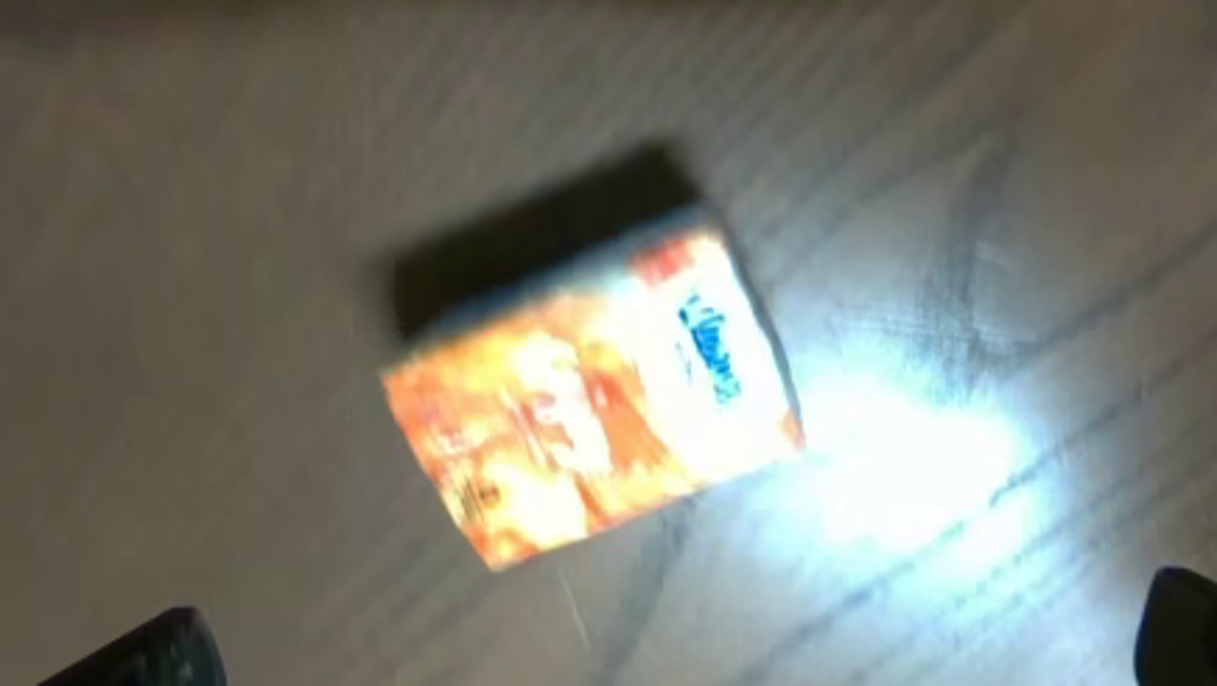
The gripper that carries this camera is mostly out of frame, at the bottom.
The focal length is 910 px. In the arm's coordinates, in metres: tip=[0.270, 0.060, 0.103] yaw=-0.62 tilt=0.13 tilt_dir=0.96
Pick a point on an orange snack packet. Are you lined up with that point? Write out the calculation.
Orange snack packet: at (597, 401)
Where the gripper would land: (657, 384)
Gap right in the image ≈ -0.012 m
Gap up in the image ≈ -0.004 m
Image right, in the arm's axes = (cos(yaw), sin(yaw)) = (cos(-0.62), sin(-0.62)) = (0.814, -0.581)
Image up, in the arm's axes = (-sin(yaw), cos(yaw)) = (0.581, 0.814)
Move = gap right * image right + gap up * image up = -0.012 * (0.814, -0.581) + (-0.004) * (0.581, 0.814) = (-0.012, 0.004) m
New position = tip + move = (0.270, 0.060) + (-0.012, 0.004) = (0.258, 0.064) m
Length of the move = sqrt((-0.012)^2 + 0.004^2) = 0.013 m
Lined up (within 0.02 m)? 0.013 < 0.02, so yes
